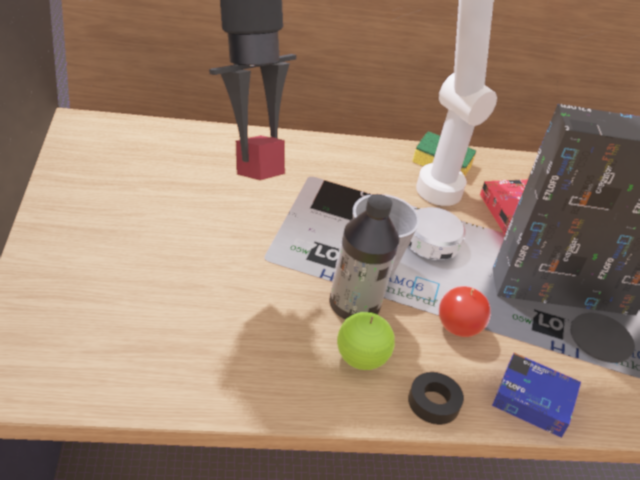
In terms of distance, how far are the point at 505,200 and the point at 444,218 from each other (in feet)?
0.419

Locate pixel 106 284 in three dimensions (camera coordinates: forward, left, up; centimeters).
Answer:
(100.1, 27.3, -5.7)

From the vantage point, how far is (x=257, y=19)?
84.8cm

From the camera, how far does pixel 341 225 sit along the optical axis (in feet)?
3.791

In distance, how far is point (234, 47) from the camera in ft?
2.858

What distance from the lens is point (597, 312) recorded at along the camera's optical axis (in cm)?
109.4

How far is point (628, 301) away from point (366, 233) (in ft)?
1.348

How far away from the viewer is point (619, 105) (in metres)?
1.543

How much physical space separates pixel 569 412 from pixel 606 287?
0.738 feet

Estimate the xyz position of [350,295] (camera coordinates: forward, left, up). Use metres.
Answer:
(0.984, -0.038, -0.070)

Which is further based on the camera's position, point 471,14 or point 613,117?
point 471,14

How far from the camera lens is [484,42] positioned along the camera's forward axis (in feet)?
3.420

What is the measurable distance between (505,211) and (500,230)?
0.032 m

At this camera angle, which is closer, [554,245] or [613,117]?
[613,117]

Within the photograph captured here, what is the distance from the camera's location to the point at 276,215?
115.3cm

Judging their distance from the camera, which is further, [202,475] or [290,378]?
[202,475]

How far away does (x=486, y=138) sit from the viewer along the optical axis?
1.579 meters

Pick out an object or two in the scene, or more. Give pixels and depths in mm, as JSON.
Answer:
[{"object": "bottle", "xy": [365, 260], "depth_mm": 942}, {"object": "box", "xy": [537, 394], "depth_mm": 931}]
